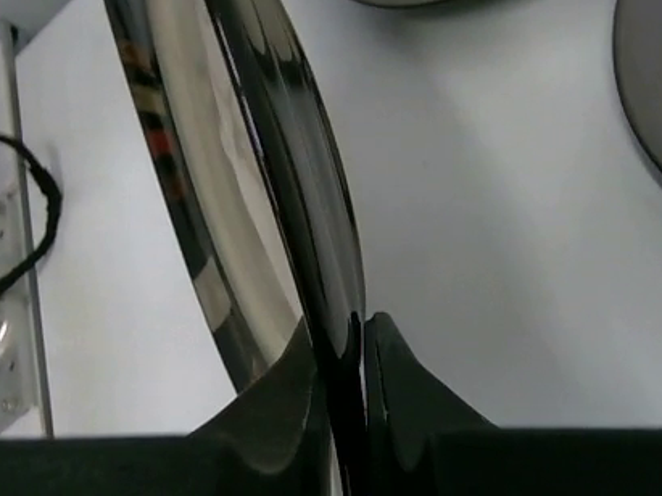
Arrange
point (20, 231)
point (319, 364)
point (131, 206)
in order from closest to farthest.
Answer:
1. point (319, 364)
2. point (131, 206)
3. point (20, 231)

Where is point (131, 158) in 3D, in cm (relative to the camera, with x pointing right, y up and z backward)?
(-14.4, 6.5, -46.4)

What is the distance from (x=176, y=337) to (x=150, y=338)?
23mm

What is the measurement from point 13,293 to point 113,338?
0.119 m

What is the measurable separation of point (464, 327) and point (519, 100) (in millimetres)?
112

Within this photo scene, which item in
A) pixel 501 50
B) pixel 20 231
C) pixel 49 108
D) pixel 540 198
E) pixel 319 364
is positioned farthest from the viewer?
pixel 49 108

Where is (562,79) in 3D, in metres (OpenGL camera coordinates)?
(0.108, 0.079, -0.288)

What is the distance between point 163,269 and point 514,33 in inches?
9.88

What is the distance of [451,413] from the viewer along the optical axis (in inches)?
3.46

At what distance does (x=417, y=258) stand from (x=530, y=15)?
13.4 centimetres

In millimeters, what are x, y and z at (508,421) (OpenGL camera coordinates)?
(73, -71, -258)

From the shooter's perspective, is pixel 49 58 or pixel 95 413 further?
pixel 49 58

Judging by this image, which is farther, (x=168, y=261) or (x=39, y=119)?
(x=39, y=119)

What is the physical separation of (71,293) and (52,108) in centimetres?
19.2

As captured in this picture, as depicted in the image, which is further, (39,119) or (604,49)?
(39,119)

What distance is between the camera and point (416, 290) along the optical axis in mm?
299

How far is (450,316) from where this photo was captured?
0.938 ft

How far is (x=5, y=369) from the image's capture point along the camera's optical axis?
45.7 centimetres

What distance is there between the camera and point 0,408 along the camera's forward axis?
17.61 inches

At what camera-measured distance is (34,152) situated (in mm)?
549

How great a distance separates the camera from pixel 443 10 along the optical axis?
0.341 m

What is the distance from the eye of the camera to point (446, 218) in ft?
0.990

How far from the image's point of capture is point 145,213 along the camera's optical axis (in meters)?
0.434
